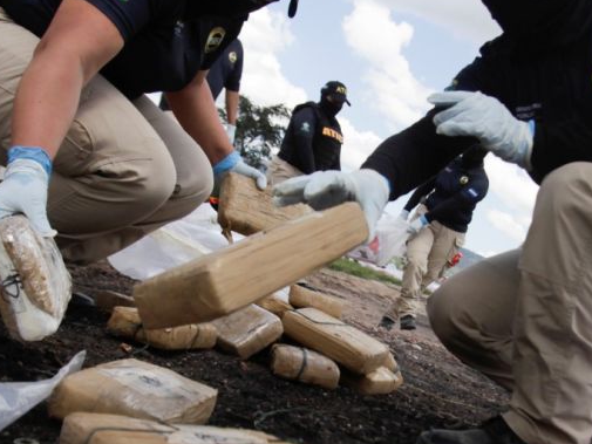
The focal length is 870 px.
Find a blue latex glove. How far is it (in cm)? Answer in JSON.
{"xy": [339, 192], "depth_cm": 129.7}
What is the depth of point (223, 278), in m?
0.838
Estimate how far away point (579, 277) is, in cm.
105.4
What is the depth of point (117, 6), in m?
1.101
